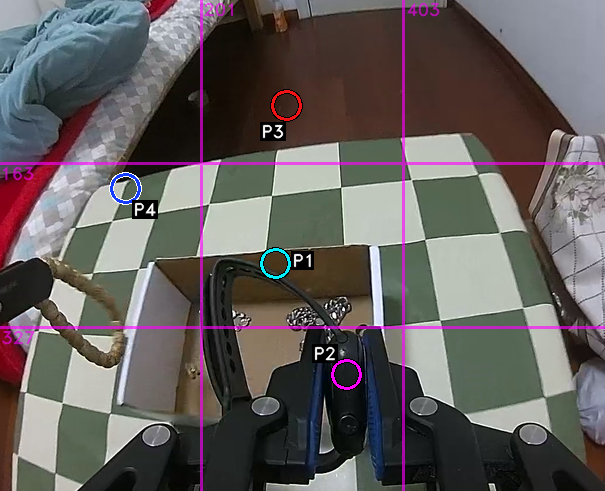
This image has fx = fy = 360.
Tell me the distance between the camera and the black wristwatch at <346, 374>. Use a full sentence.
Relative to the camera, the black wristwatch at <346, 374> sits at a depth of 0.096 m.
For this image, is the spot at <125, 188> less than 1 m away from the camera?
yep
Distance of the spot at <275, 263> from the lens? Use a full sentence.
The spot at <275, 263> is at a depth of 0.268 m.
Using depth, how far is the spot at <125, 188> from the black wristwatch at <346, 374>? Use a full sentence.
The distance from the spot at <125, 188> to the black wristwatch at <346, 374> is 0.471 m.
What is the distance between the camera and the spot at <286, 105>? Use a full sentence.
The camera's distance to the spot at <286, 105> comes out to 1.316 m.
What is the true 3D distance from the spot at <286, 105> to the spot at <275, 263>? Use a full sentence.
The distance separating the spot at <286, 105> and the spot at <275, 263> is roughly 1.188 m.
